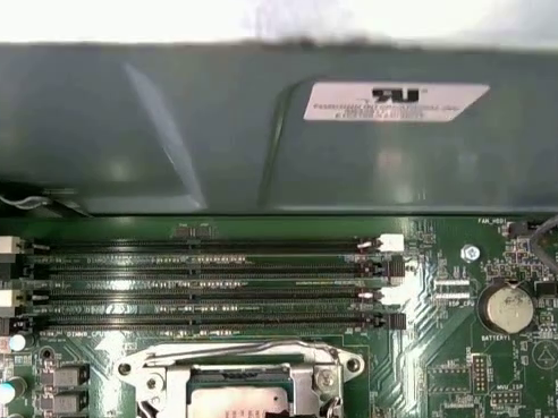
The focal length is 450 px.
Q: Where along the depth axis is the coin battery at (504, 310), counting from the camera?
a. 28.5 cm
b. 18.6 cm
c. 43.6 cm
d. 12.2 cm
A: b.
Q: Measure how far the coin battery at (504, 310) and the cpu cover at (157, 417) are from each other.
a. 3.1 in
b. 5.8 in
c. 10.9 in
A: b.
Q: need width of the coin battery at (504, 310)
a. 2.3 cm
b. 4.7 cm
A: a.
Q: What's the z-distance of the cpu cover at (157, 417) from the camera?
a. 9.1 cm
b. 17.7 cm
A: b.
